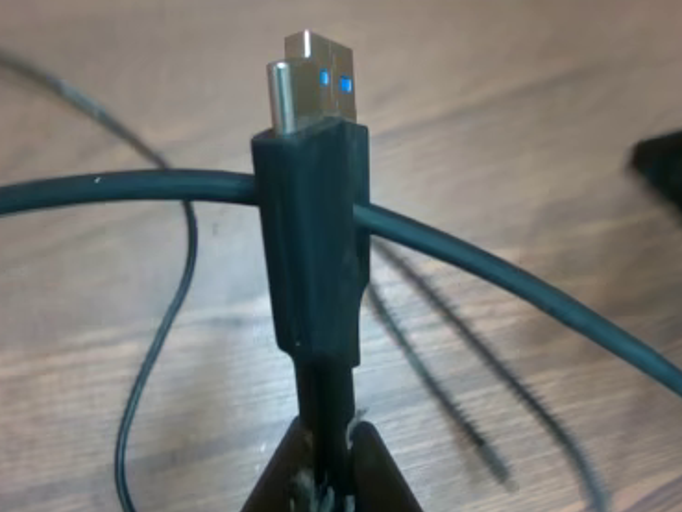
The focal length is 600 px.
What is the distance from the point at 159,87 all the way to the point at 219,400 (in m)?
0.20

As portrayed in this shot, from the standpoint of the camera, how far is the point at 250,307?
0.36 m

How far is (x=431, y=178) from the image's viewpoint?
0.40 metres

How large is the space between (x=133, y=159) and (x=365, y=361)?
0.19 metres

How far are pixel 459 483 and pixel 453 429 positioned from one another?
30 millimetres

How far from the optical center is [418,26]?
425 millimetres

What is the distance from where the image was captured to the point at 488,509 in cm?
35.2

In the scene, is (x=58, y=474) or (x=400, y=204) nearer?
(x=58, y=474)

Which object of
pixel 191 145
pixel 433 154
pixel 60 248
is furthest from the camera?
pixel 433 154

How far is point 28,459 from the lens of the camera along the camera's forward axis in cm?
31.9

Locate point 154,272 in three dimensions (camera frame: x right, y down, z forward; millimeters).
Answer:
(-109, 10, 352)

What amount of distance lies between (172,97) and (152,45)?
40mm

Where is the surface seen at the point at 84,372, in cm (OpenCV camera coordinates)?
(-14.2, 6.4, 33.3)

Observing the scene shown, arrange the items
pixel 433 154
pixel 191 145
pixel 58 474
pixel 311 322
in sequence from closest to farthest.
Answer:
pixel 311 322 < pixel 58 474 < pixel 191 145 < pixel 433 154

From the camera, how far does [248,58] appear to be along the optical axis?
39.6 centimetres

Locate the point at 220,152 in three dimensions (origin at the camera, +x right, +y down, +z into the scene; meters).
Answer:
(-0.076, -0.065, 0.377)

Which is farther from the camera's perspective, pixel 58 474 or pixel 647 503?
pixel 647 503

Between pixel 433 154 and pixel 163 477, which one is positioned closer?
pixel 163 477

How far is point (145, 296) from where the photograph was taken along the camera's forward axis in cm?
34.8

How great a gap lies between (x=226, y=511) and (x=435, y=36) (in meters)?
0.34

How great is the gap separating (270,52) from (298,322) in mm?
349

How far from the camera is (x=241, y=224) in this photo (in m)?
0.37

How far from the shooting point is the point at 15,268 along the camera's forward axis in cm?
34.0
